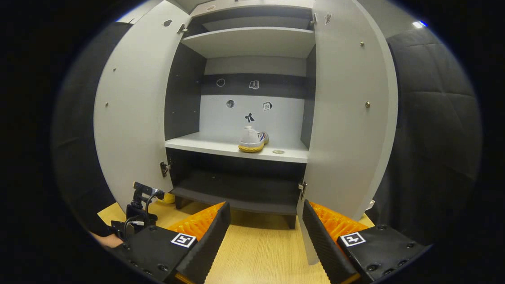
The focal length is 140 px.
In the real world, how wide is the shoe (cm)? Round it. 7 cm
